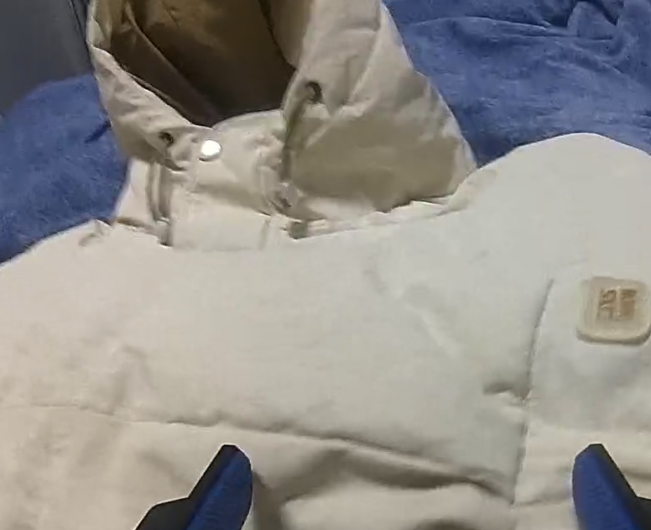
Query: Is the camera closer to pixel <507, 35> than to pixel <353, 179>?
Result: No.
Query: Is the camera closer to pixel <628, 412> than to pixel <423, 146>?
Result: Yes.
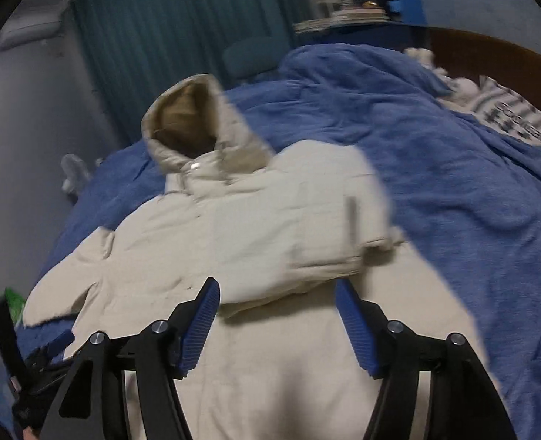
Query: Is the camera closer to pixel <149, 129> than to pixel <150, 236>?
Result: No.
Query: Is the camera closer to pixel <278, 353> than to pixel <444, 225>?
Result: Yes.
